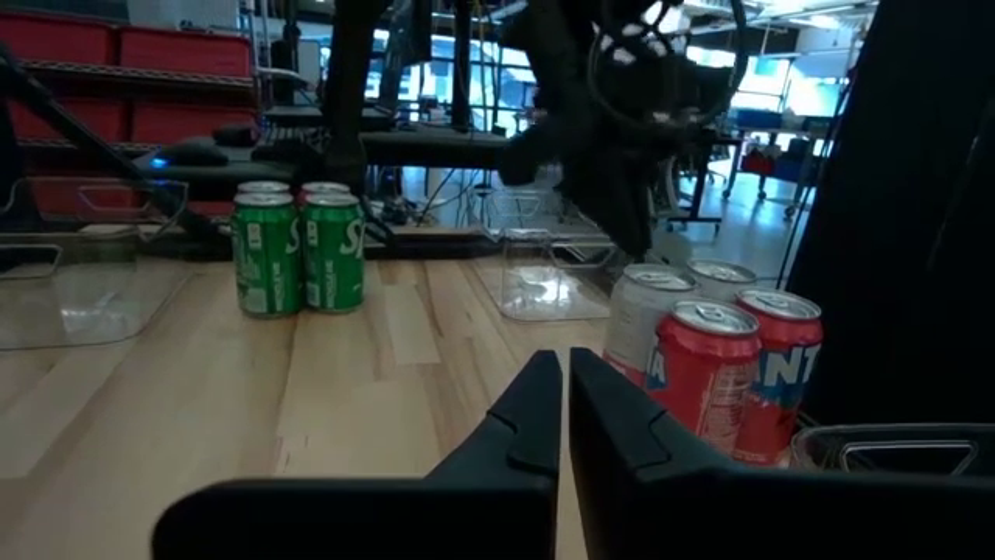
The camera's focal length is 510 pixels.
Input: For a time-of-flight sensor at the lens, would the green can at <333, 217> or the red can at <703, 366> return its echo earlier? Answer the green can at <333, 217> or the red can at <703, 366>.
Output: The red can
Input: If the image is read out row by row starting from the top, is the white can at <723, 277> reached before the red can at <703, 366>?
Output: Yes
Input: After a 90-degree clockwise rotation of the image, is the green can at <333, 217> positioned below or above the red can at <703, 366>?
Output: Above
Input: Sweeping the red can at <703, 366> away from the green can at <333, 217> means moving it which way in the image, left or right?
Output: Right
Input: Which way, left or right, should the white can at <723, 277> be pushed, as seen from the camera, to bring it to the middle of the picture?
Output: Left
